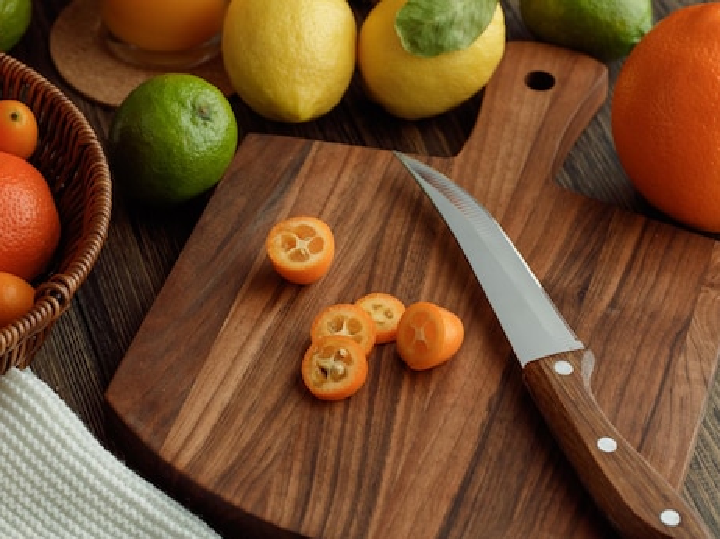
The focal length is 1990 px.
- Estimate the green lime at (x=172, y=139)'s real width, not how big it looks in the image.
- about 5.5 cm
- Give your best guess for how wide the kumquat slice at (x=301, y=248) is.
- about 2.9 cm
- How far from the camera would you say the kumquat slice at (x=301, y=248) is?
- about 86.1 cm
